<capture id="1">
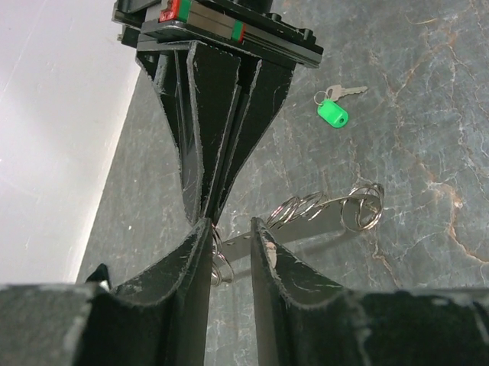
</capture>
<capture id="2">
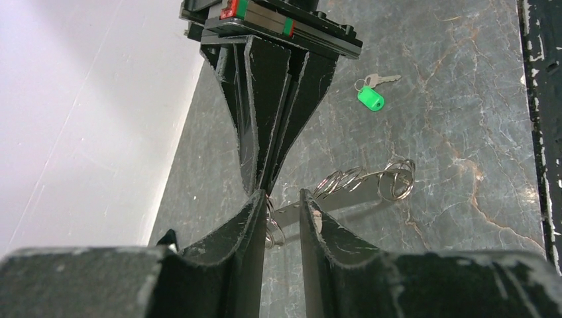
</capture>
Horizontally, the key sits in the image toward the right.
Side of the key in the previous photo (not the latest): right.
